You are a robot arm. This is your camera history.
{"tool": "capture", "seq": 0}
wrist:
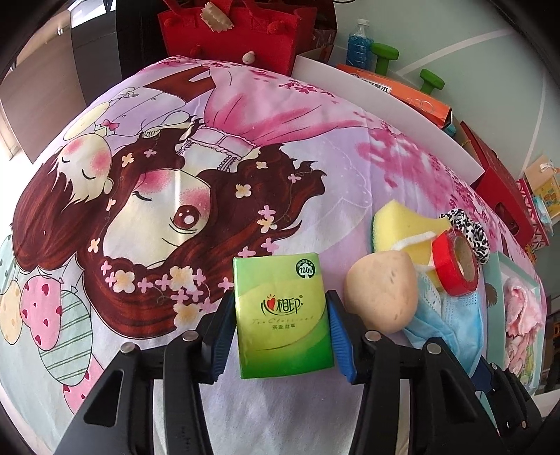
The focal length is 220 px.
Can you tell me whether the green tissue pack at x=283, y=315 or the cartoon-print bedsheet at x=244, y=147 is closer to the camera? the green tissue pack
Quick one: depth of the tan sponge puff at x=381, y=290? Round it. 10 centimetres
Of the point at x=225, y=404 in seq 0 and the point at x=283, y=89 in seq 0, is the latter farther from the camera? yes
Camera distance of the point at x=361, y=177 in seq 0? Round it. 19 centimetres
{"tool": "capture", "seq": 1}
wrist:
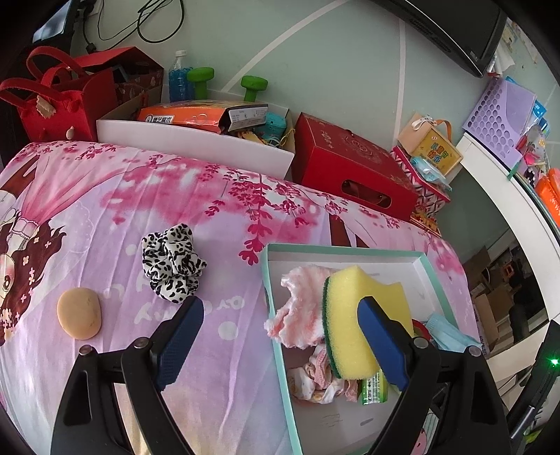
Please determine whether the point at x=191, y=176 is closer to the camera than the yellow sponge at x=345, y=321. no
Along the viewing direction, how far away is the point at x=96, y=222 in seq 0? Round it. 12 centimetres
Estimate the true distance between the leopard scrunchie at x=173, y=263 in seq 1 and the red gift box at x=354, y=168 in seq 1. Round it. 40 centimetres
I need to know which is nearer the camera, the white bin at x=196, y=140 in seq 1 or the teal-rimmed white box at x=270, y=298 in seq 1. the teal-rimmed white box
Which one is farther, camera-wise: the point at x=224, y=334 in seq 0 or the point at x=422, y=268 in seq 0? the point at x=422, y=268 in seq 0
